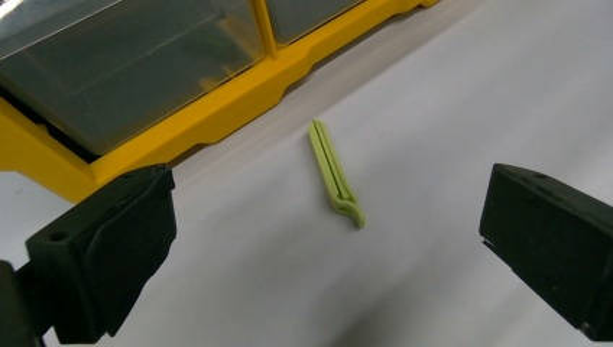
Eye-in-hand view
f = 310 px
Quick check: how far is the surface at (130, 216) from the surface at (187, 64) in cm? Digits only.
11.3
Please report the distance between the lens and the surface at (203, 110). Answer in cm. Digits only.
17.3
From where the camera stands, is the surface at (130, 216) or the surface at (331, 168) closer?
surface at (130, 216)
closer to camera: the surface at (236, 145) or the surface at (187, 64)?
surface at (187, 64)
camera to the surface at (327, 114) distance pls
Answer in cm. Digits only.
19.2
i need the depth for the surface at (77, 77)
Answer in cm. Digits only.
13.4
